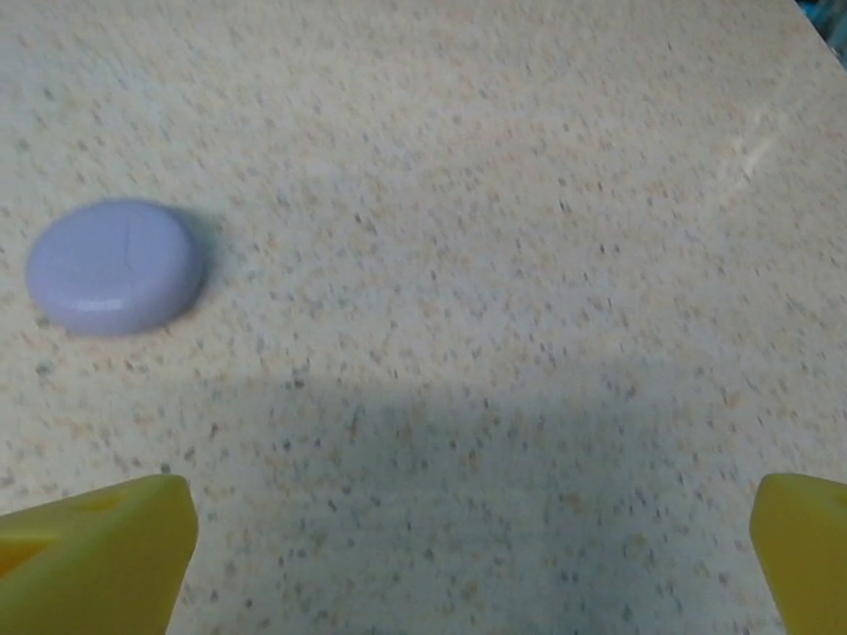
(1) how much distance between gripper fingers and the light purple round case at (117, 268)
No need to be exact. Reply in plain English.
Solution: The gap from the gripper tips to the light purple round case at (117, 268) is around 136 mm.
